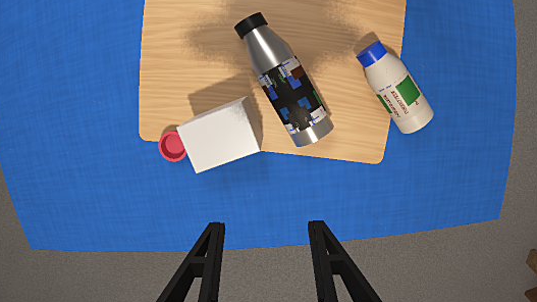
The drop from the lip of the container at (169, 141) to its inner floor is 1.1 cm.
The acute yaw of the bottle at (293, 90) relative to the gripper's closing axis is 61°.
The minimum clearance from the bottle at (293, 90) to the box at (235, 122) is 1.8 cm.
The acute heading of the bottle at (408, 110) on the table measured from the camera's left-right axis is 49°.
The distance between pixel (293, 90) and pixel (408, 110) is 11.4 cm.
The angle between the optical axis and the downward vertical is 15°.
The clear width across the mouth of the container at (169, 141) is 2.8 cm.
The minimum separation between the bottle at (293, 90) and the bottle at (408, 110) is 5.2 cm.
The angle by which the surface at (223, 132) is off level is 0°.
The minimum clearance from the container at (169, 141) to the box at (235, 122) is 1.4 cm.
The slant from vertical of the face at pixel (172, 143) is 89°.
